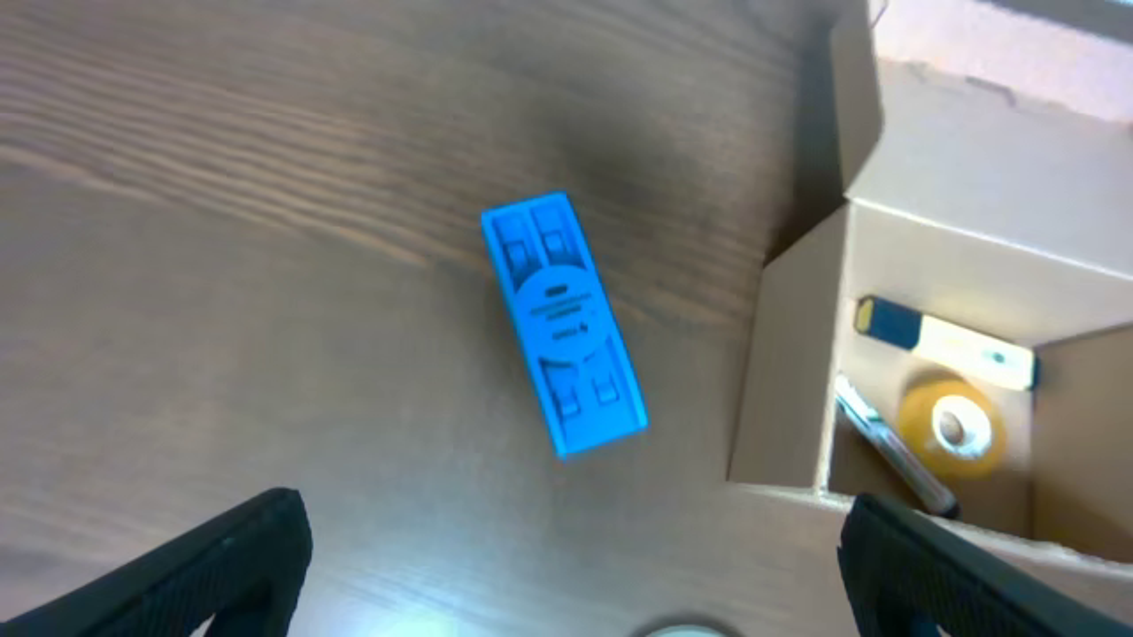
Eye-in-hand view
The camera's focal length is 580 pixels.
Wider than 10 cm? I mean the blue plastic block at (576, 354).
nope
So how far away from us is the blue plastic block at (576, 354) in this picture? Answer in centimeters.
30.5 cm
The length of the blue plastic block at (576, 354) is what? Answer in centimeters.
14.1 cm
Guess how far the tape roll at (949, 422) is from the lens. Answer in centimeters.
33.4 cm
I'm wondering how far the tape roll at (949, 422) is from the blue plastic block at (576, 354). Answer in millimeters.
225 mm
